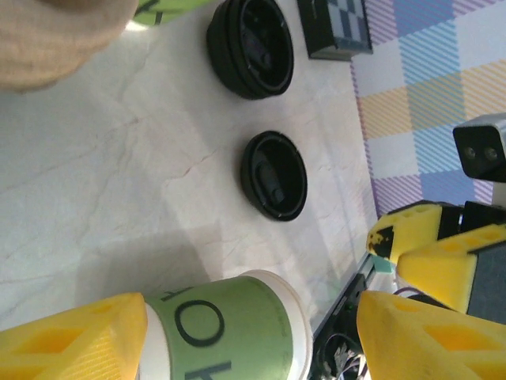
**Question:** how far is the green paper cup @ (241,328) away from the gripper tips
Report lengths in centimetres. No need to be exact. Tell me briefly.
**Answer:** approx 9cm

